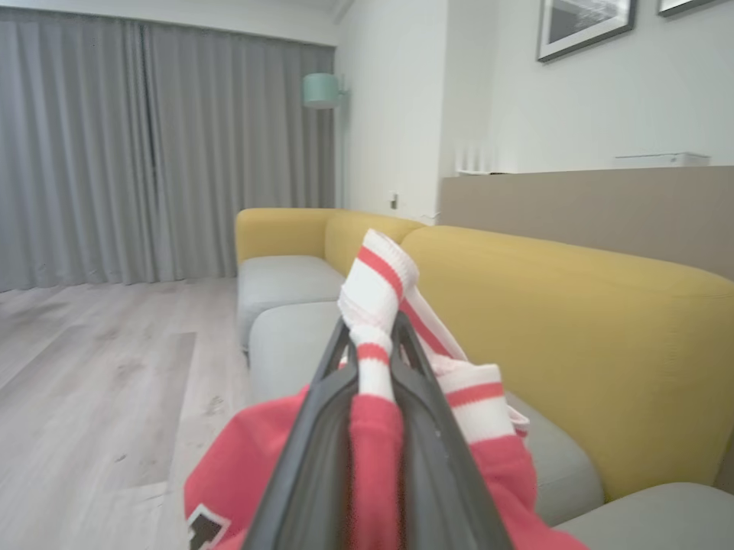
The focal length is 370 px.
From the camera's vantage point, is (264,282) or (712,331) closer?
(712,331)

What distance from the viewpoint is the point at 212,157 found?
3242 mm

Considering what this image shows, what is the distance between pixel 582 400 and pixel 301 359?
671 mm

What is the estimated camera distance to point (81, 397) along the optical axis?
1.432m

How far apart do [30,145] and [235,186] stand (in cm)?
150.1

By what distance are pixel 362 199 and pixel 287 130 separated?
1.115 m

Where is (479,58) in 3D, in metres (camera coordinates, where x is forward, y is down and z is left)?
(1.796, -1.032, -0.537)

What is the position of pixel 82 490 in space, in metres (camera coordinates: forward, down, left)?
(0.983, 0.598, 0.787)

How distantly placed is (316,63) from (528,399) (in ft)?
11.393

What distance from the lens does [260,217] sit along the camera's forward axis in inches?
104.48

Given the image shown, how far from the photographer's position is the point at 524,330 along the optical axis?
905 millimetres

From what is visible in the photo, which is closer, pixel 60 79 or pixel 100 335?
pixel 100 335

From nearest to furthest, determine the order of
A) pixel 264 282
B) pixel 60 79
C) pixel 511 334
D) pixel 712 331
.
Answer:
pixel 712 331 < pixel 511 334 < pixel 264 282 < pixel 60 79

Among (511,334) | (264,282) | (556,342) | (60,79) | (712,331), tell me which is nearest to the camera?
(712,331)

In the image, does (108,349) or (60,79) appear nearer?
(108,349)

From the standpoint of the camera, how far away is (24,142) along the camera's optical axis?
2.762 m

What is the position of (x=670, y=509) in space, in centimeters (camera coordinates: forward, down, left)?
(51.8, 35.1, -45.4)

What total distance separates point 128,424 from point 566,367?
1.403 meters

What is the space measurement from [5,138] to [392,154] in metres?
2.871

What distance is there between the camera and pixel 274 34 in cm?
317.7

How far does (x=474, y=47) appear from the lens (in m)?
1.775

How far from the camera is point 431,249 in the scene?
138.1 cm

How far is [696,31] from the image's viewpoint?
1022 millimetres
